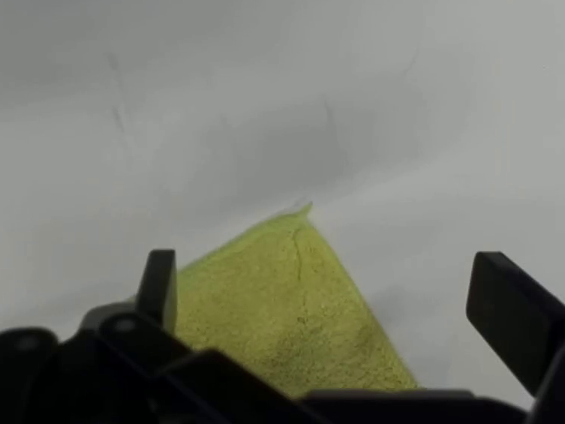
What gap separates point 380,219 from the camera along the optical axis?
248 mm

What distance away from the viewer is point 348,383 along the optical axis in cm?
23.7

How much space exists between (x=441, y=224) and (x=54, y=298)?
0.554 ft

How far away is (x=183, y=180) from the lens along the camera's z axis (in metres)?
0.23

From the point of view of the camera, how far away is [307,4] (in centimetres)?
24.6

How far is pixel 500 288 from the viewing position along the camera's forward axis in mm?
152

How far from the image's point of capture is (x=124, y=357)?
0.10 meters

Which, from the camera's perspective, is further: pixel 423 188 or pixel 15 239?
pixel 423 188

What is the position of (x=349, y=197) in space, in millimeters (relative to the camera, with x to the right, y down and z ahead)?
(29, -6, 245)

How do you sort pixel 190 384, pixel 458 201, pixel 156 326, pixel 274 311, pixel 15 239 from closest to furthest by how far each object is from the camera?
pixel 190 384, pixel 156 326, pixel 15 239, pixel 274 311, pixel 458 201

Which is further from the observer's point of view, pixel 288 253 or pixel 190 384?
pixel 288 253

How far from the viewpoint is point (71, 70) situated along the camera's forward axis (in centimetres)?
21.8

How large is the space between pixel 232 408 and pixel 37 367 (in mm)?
38

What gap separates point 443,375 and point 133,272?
141mm

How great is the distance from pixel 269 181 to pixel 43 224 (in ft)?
0.31

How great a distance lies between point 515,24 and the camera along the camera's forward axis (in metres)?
0.27

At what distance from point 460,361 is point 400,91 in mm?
122

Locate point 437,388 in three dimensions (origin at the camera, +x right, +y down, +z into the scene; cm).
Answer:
(6.6, 7.6, 24.8)

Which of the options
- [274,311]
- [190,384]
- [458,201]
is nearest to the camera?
[190,384]

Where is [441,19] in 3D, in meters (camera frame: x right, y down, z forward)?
(0.073, -0.089, 0.261)

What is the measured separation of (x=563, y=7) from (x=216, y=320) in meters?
0.22

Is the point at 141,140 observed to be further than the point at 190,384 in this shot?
Yes

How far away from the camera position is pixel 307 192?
24.0 cm
